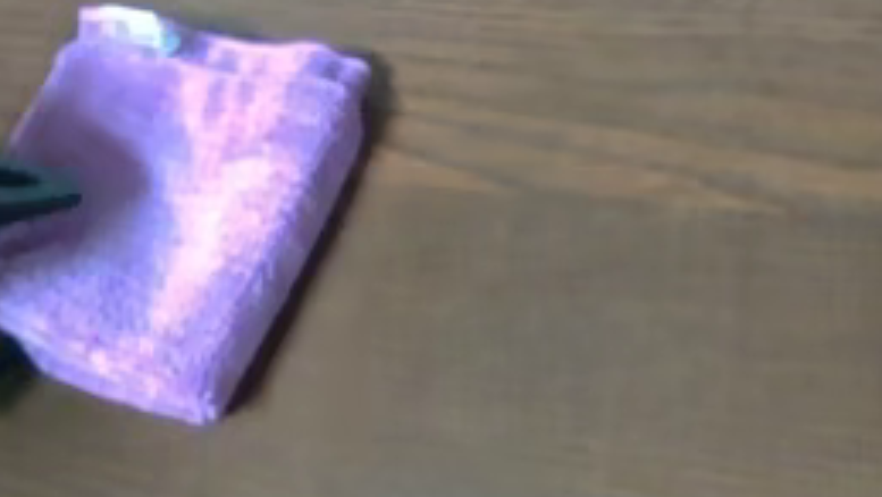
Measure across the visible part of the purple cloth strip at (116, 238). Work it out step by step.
True size ≈ 15.6 cm
Edge pixels: (47, 373), (221, 37)
Size in the image = √((221 − 47)² + (373 − 37)²) = 378 px
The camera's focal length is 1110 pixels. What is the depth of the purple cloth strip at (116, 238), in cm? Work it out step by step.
Distance = focal length × true size / size in the image = 1110 × 15.6 / 378 = 45.8 cm
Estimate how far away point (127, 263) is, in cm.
42.2
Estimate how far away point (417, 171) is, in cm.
44.0
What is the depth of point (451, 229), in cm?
42.5
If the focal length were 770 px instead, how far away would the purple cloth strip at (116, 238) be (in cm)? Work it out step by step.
Distance = focal length × true size / size in the image = 770 × 15.6 / 378 = 31.8 cm
